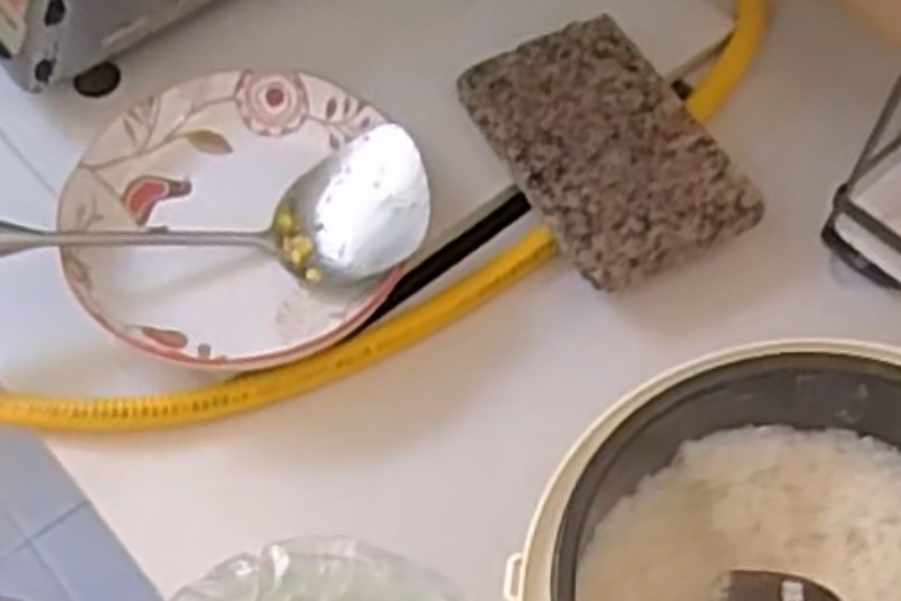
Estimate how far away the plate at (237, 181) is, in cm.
70.3
